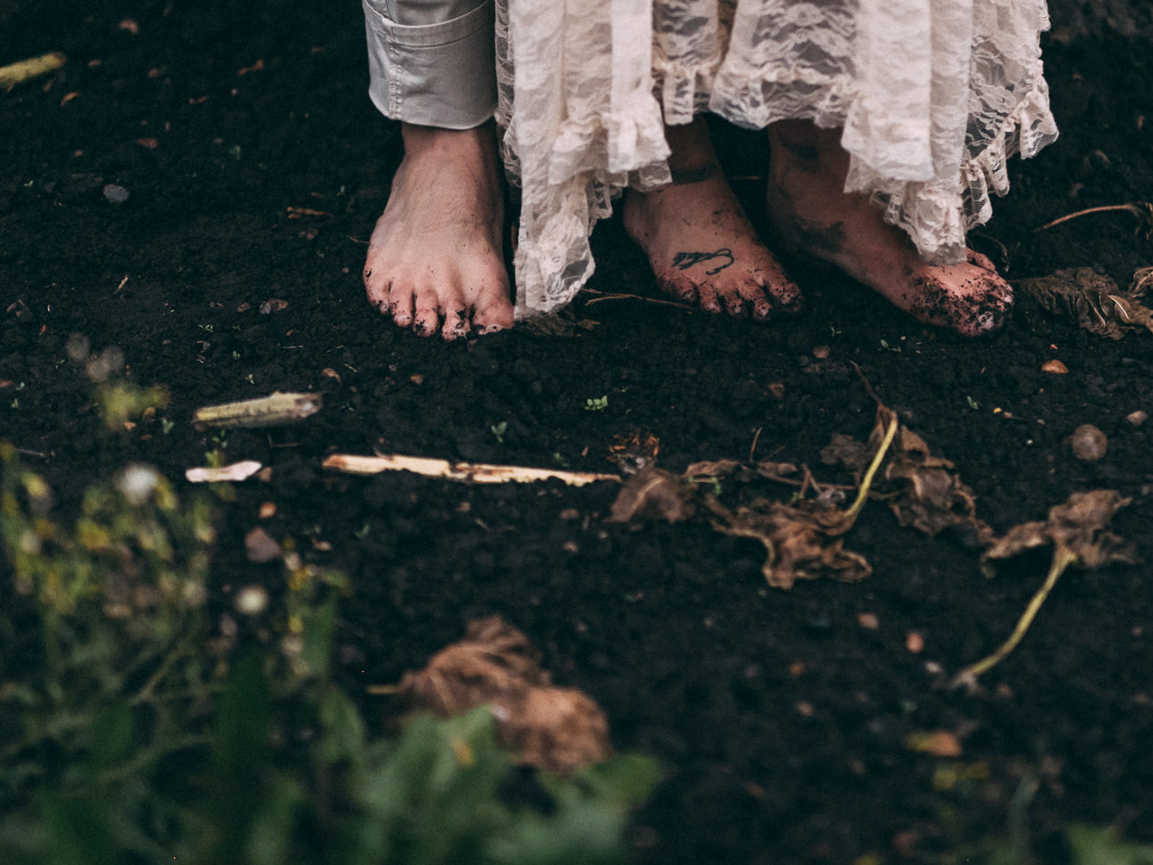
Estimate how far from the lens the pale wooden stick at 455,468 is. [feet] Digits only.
3.7
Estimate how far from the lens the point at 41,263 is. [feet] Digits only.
4.3
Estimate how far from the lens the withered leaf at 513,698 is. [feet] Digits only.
3.1
